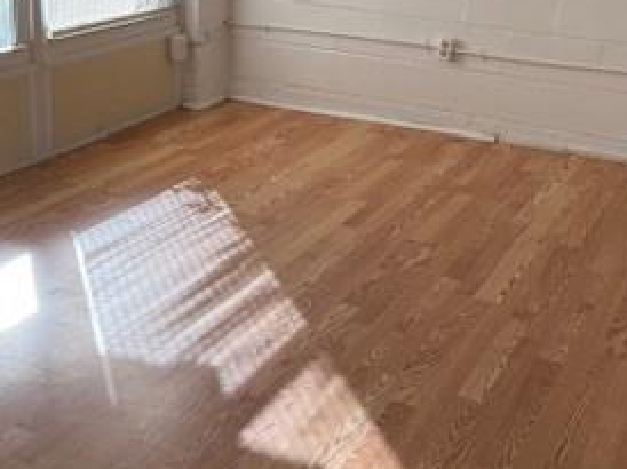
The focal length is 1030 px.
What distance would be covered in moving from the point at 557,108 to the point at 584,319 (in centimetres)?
185

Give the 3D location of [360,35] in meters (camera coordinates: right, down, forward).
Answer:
(0.23, -0.98, 5.01)

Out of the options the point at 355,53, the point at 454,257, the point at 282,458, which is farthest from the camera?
the point at 355,53

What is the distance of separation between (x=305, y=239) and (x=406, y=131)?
153 cm

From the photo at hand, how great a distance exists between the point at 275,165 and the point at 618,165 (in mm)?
1533

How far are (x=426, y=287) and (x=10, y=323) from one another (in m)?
1.27

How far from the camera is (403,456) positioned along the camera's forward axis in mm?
2414

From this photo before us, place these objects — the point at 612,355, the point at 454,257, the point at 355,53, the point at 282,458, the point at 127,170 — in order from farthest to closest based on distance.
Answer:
the point at 355,53
the point at 127,170
the point at 454,257
the point at 612,355
the point at 282,458

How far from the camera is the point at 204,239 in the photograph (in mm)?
3582

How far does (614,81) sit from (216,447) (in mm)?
2934

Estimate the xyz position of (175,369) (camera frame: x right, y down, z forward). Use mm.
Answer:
(-363, 351, 2729)

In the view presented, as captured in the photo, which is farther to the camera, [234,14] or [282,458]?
[234,14]

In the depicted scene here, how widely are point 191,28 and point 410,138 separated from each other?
122 centimetres

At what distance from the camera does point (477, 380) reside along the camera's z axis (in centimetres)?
276

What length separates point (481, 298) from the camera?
3.23 meters

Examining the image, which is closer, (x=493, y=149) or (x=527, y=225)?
(x=527, y=225)

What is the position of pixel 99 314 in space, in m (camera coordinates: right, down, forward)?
(-0.62, 0.23, 3.00)

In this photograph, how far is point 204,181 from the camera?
13.7 ft

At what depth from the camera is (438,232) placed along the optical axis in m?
3.75

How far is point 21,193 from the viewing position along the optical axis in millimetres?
3932

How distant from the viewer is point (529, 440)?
8.22ft

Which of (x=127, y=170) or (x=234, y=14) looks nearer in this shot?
(x=127, y=170)

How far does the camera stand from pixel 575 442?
8.21 feet
